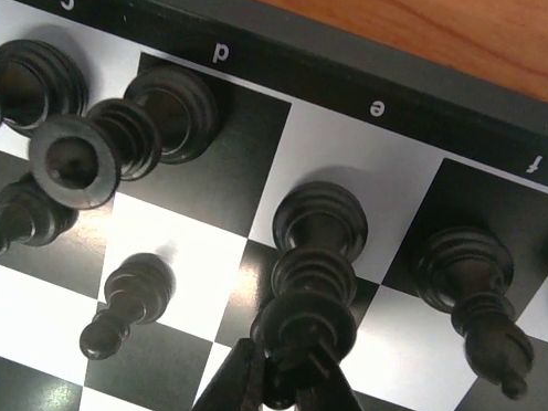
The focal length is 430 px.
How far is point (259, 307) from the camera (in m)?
0.104
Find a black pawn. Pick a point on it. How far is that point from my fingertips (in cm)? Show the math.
Where the fingertips would meet: pixel (282, 362), depth ≈ 9.5 cm
Black pawn: pixel (138, 290), depth ≈ 9.8 cm
Ahead = object depth - fingertip depth = 9.8 - 9.5 = 0.3 cm
Right of the fingertips ≈ -3.3 cm
Down from the fingertips ≈ -1.5 cm
Distance = sqrt(ahead^2 + right^2 + down^2) = sqrt(0.3^2 + (-3.3)^2 + (-1.5)^2) = 3.6 cm
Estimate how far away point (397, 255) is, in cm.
9.4
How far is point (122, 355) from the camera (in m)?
0.116
